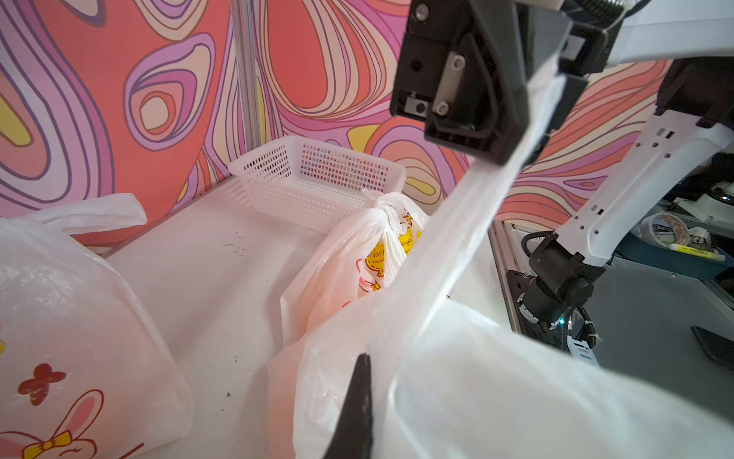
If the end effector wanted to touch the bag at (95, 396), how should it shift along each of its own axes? 23.7 cm to the left, then 13.6 cm down, then 7.4 cm forward
